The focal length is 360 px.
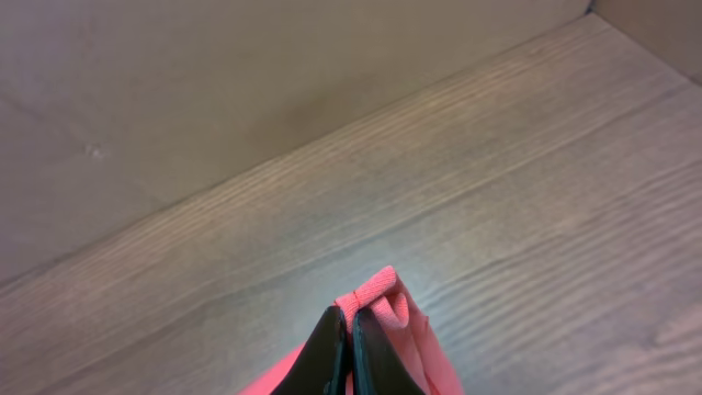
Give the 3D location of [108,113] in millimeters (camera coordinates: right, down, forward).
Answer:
(-235, -81, 346)

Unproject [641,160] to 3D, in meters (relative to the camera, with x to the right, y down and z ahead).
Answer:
(0.331, -0.040, 0.397)

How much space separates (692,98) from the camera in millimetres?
422

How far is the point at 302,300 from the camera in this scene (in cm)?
39.5

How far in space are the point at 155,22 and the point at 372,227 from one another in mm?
293

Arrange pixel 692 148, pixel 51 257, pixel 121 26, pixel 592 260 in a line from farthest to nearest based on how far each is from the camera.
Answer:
pixel 51 257 → pixel 692 148 → pixel 592 260 → pixel 121 26

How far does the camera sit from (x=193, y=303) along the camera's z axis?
417 millimetres

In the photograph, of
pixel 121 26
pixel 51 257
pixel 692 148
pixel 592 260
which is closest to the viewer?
pixel 121 26

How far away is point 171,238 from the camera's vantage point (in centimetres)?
46.6

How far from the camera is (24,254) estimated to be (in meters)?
0.449

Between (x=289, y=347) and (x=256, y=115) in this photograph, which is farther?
(x=256, y=115)

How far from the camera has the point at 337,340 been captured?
7.2cm

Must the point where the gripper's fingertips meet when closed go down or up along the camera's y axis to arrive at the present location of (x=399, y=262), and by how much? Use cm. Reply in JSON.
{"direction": "down", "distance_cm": 3.9}

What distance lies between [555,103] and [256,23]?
0.376 m

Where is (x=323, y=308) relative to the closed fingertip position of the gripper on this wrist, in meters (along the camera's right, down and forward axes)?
(-0.027, 0.088, 0.291)

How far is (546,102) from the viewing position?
17.97 inches

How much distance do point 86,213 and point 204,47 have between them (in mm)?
269

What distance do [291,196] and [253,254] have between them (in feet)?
0.281

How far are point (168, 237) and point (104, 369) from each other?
6.38 inches

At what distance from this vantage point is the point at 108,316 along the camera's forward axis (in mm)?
430

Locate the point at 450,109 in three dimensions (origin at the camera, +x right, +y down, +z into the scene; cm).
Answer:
(13.9, -11.8, 48.1)

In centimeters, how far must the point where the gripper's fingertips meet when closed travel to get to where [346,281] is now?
30.6

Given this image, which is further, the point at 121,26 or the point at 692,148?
the point at 692,148

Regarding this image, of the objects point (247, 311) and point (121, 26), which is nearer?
point (121, 26)

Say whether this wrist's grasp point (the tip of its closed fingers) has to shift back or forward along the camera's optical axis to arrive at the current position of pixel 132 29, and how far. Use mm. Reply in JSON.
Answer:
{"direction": "forward", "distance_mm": 201}

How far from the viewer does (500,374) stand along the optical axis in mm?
326

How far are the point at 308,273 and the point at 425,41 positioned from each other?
31.5 cm
